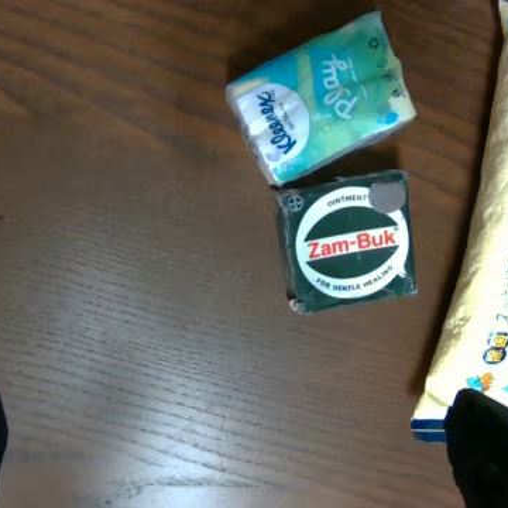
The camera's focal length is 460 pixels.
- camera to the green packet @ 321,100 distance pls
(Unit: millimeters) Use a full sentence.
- The camera is separated from the green packet @ 321,100 by 203 mm.
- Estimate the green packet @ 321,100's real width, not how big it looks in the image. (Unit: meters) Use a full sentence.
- Width-wise, the green packet @ 321,100 comes in at 0.051 m.
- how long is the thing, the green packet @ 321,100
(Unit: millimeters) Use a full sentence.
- At full length, the green packet @ 321,100 measures close to 76 mm.
